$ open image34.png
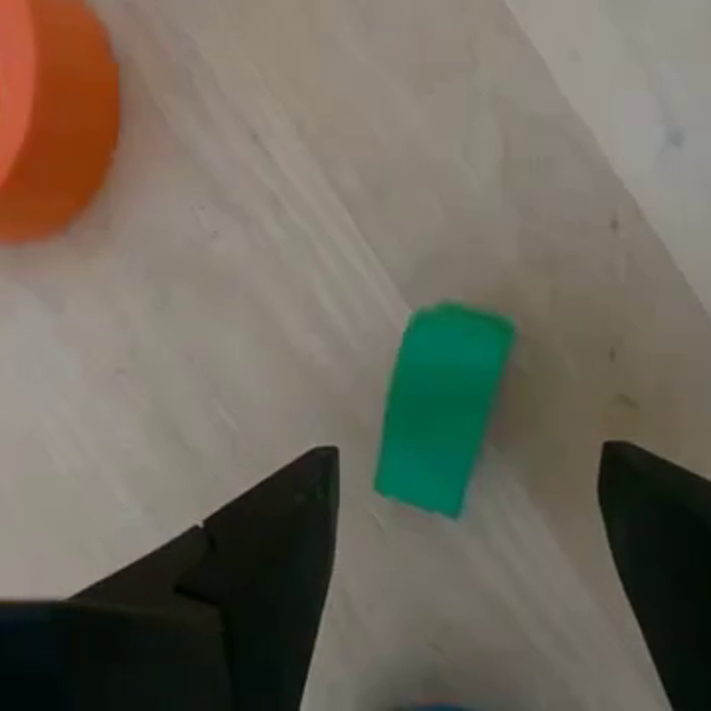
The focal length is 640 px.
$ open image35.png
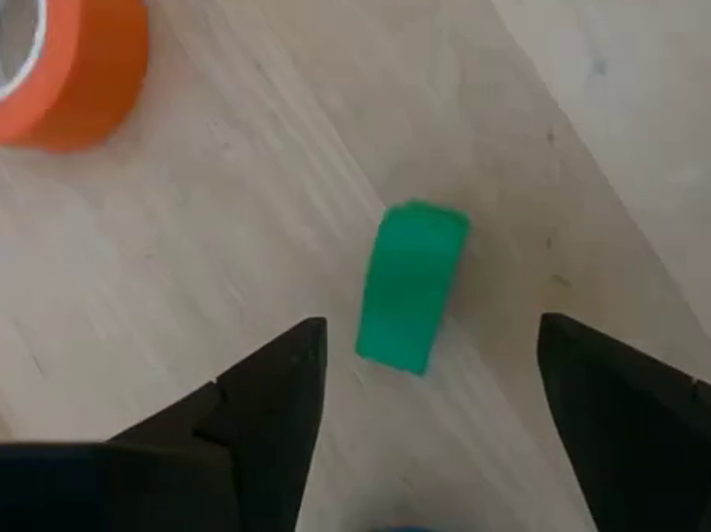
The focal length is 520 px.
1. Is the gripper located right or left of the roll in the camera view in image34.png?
right
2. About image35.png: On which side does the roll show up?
left
